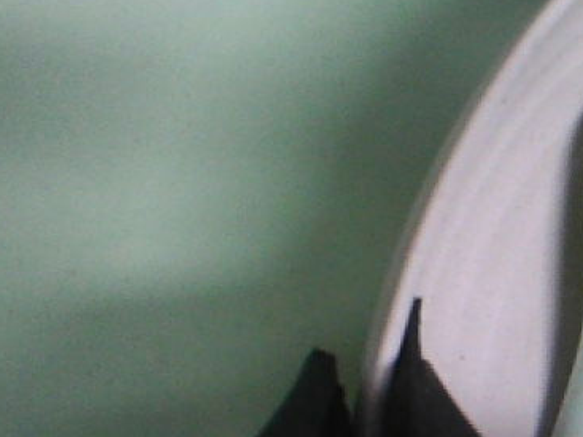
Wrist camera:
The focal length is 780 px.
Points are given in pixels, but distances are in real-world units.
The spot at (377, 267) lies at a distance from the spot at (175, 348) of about 0.054m.
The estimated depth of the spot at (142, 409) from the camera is 0.156m.
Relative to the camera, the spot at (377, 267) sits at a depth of 0.189m.
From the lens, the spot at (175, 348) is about 0.161m away.
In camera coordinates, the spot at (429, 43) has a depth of 0.211m.
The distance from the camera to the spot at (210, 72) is 0.177m.
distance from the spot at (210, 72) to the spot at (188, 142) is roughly 0.018m
